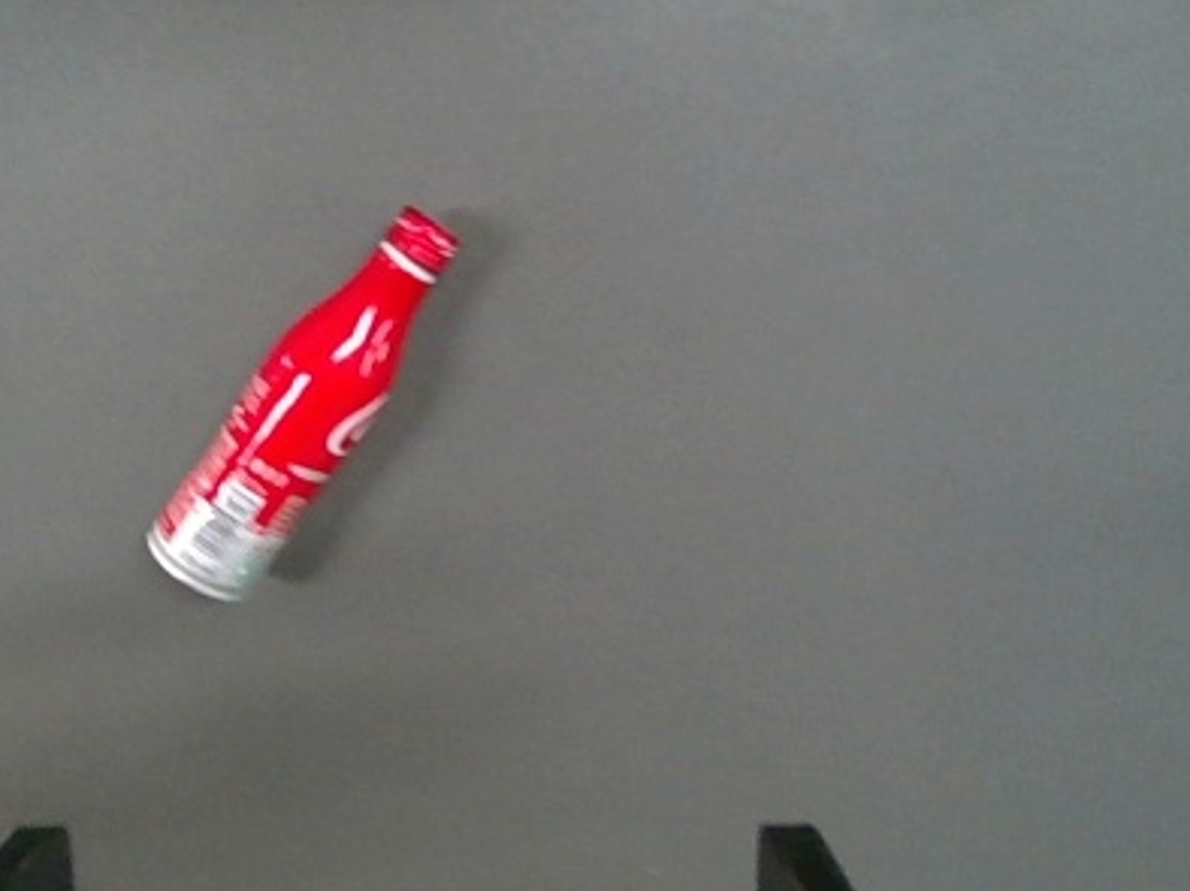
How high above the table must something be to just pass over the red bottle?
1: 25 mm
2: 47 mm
2
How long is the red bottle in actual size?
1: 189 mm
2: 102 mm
1
